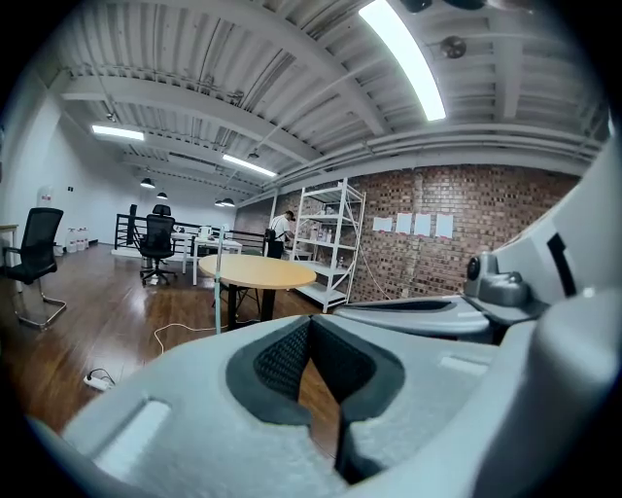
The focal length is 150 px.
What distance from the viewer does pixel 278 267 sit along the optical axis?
1.273 m

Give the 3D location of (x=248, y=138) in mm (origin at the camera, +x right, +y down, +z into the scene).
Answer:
(-1326, -2269, 2592)

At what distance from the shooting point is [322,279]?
2950 millimetres

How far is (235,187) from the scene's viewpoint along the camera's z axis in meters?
4.873

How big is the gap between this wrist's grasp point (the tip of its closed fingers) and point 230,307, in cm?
143.0

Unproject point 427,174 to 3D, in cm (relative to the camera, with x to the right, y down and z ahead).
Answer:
(165.9, -100.7, 165.6)

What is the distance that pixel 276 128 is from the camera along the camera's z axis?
1.823 m

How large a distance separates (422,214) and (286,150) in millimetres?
2508

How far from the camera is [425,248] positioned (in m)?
1.652

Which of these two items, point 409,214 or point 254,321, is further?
point 409,214

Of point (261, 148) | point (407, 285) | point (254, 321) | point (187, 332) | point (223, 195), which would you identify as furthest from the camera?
point (223, 195)

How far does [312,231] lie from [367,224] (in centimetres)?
95.8

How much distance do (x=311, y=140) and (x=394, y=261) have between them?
104.68 inches

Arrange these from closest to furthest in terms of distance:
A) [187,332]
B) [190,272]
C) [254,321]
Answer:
[187,332] < [254,321] < [190,272]

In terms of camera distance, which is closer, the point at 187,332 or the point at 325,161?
the point at 187,332

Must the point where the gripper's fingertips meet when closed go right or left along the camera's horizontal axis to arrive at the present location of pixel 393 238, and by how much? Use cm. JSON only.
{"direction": "right", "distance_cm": 120.0}

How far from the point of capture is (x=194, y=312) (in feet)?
4.394

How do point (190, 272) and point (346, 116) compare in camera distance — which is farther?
point (190, 272)

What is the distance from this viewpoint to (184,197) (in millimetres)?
4239

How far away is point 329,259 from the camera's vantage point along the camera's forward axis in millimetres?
2845

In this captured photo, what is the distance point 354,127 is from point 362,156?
1.624 feet

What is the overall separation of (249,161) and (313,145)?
135.5 centimetres

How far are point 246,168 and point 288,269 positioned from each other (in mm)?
3619

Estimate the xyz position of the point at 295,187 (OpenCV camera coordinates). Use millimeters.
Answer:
(-414, -1628, 3959)

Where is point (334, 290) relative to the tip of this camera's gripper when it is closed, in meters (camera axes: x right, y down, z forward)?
(0.426, 0.762, 2.451)

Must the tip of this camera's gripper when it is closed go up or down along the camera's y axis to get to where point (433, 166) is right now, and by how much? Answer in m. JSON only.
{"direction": "up", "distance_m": 1.167}

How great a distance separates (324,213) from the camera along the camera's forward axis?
2740mm
